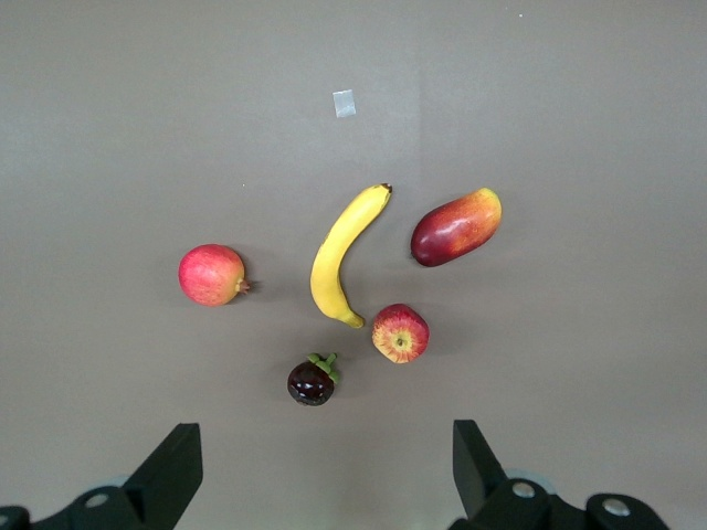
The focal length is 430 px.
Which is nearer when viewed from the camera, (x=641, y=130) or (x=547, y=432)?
(x=641, y=130)

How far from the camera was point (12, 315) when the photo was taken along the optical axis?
1.962ft

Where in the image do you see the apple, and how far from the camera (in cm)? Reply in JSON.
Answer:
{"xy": [399, 334], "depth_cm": 51.7}

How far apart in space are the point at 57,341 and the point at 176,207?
269mm

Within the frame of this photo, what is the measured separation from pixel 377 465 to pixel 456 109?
1.643ft

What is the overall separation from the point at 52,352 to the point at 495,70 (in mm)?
707

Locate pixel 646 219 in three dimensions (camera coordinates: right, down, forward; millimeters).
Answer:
(366, -64, 537)

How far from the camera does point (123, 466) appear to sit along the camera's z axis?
64.3 centimetres

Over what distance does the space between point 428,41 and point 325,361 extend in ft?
1.39

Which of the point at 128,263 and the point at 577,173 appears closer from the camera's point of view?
the point at 577,173

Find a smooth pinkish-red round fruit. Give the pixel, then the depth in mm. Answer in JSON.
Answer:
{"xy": [213, 274], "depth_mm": 505}

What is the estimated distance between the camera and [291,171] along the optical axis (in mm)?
542

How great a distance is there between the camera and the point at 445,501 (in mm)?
632

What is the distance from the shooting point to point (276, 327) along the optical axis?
1.922 ft

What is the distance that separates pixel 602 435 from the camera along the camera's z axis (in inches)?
23.61

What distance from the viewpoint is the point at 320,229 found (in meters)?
0.56

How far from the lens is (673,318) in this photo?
0.56m

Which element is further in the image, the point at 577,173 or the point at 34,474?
the point at 34,474

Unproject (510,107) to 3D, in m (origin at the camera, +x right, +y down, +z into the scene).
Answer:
(0.187, -0.197, 0.516)

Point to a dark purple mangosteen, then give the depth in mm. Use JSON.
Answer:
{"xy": [312, 381], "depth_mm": 548}

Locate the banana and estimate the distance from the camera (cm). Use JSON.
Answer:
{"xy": [336, 260], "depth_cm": 52.8}

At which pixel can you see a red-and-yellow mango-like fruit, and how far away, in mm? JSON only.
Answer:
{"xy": [457, 226], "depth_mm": 493}
